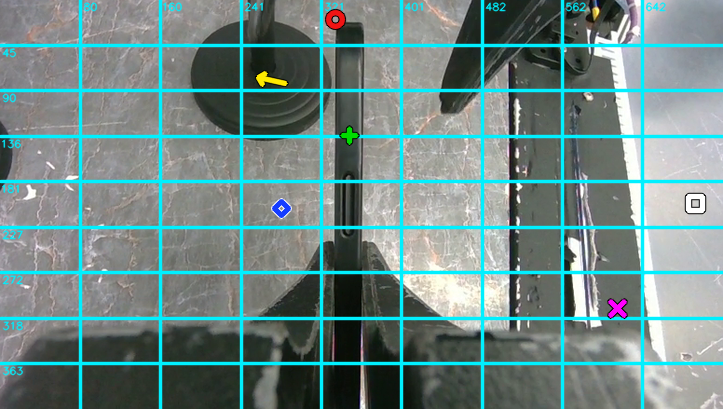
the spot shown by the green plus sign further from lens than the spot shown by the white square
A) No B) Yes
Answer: A) No
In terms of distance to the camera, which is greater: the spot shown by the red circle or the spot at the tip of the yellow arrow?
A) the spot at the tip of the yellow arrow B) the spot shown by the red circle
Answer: B) the spot shown by the red circle
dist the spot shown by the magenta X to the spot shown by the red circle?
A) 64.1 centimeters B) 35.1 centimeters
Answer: B) 35.1 centimeters
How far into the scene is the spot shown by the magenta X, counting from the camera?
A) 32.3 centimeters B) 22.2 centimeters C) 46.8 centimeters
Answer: A) 32.3 centimeters
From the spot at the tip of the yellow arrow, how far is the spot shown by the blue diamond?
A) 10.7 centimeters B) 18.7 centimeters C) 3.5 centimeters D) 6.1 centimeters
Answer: A) 10.7 centimeters
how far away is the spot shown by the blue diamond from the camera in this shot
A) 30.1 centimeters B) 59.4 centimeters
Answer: A) 30.1 centimeters
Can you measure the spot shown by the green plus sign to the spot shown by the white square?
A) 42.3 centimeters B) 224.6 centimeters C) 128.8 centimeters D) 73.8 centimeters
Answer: A) 42.3 centimeters
